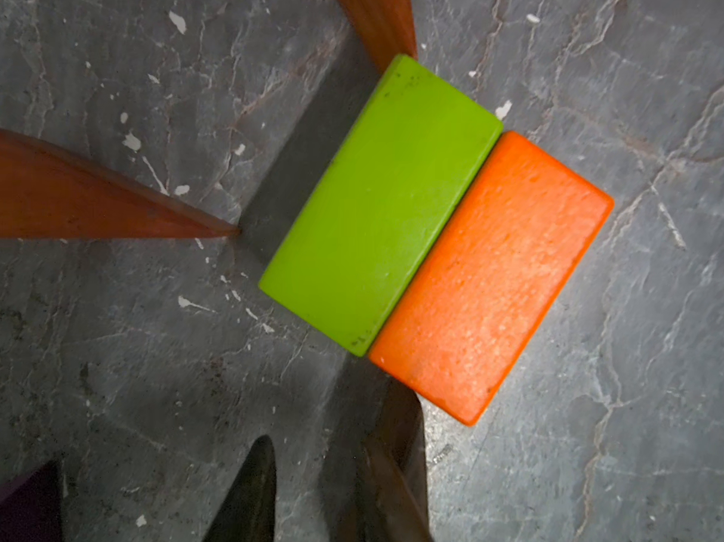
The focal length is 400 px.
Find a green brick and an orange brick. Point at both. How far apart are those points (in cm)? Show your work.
Green brick: pixel (399, 175), depth ≈ 8.9 cm
Orange brick: pixel (526, 223), depth ≈ 8.8 cm
Difference across the image ≈ 3.0 cm
Depth difference = 8.9 − 8.8 = 0.1 cm
Straight-line distance = √(difference across the image² + depth difference²) = √(3.0² + 0.1²) = 3.0 cm
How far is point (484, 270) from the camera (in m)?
0.088
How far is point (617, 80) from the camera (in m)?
0.116
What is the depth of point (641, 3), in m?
0.115
